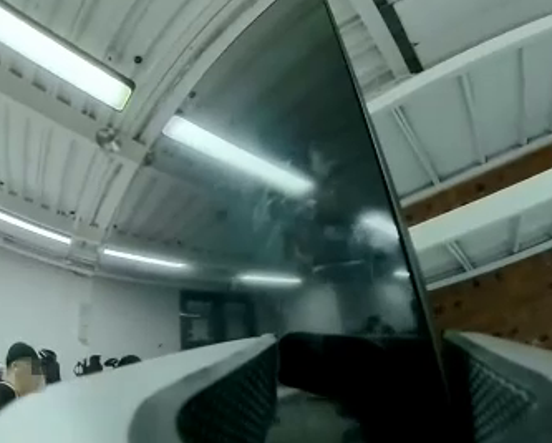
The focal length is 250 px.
Prompt: Need depth of point (x=546, y=249) from the camera.
(A) 1240 millimeters (B) 570 millimeters (C) 386 millimeters (D) 841 millimeters
Response: B

Prompt: Give me the depth of point (x=527, y=116).
(A) 552 millimeters (B) 2130 millimeters (C) 1084 millimeters
Response: A

Prompt: Say the depth of point (x=247, y=2).
(A) 1174 millimeters (B) 2455 millimeters
Response: A

Prompt: I need to know if point (x=403, y=14) is closer than 540 millimeters to the camera.
(A) Yes (B) No
Response: B

Prompt: Tell me the distance from the viewpoint to point (x=458, y=121).
(A) 637 millimeters (B) 1814 millimeters (C) 378 millimeters (D) 1075 millimeters
Response: A

